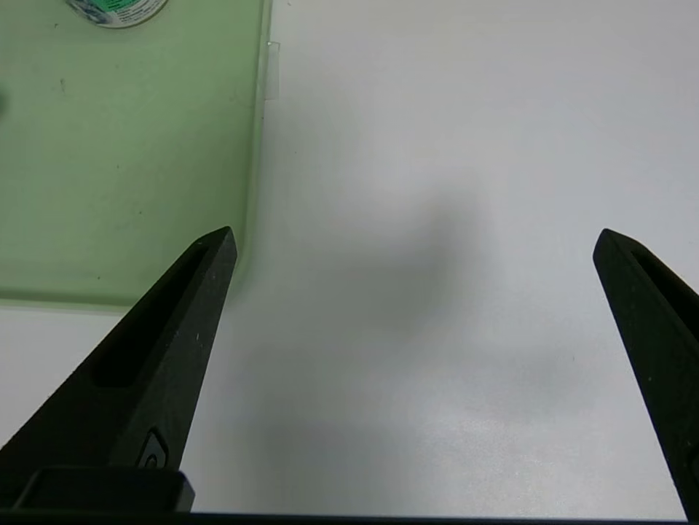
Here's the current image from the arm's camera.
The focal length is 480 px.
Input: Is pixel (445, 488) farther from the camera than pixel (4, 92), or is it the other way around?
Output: Pixel (4, 92), I'd say.
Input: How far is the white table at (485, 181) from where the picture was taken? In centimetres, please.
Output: Roughly 23.5cm from the viewpoint.
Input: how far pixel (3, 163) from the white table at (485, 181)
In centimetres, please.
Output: Just about 24.5cm.
